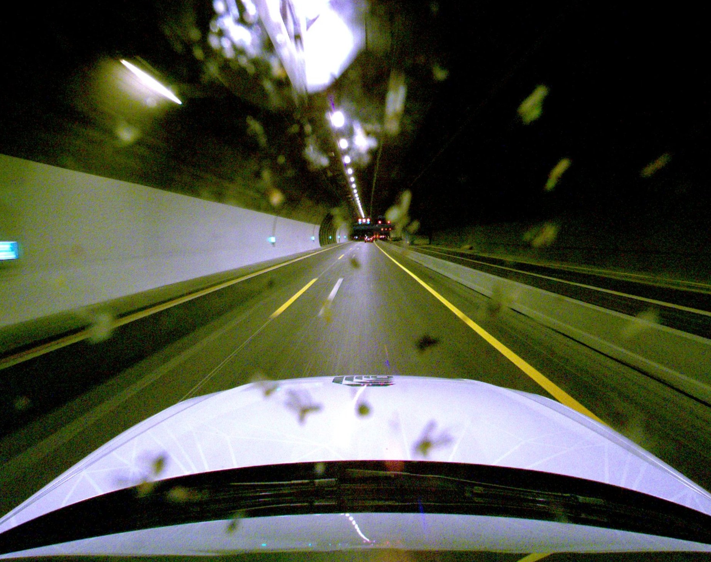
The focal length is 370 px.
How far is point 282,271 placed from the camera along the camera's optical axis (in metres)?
17.0

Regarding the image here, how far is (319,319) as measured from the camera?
7.02 m

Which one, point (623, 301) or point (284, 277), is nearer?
point (623, 301)

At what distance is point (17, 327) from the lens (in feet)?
21.5

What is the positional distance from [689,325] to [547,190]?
1529 centimetres

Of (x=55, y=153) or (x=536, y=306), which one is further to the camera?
(x=55, y=153)

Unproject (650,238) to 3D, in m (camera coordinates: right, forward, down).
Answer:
(10.67, 13.31, -1.55)

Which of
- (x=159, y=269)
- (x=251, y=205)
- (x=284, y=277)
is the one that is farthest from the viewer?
(x=251, y=205)

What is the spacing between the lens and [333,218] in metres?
63.7

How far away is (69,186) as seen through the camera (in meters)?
7.86

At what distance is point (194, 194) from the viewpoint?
13.4 metres

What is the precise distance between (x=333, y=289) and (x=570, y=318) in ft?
21.3

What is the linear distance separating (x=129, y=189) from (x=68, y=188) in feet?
6.55

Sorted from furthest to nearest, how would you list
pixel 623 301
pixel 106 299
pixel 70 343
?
pixel 106 299 > pixel 623 301 > pixel 70 343

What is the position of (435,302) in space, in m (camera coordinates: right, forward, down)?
(1.81, 8.50, 0.44)

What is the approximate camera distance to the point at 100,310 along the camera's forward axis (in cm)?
789

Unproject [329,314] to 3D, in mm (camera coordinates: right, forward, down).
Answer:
(-514, 7445, 623)

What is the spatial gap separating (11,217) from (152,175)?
4.16 metres

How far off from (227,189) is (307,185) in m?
13.6

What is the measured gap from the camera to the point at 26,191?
6.91m

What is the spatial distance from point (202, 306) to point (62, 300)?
8.87 feet

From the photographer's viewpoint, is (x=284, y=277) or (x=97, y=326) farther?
(x=284, y=277)

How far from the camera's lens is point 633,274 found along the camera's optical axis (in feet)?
40.6
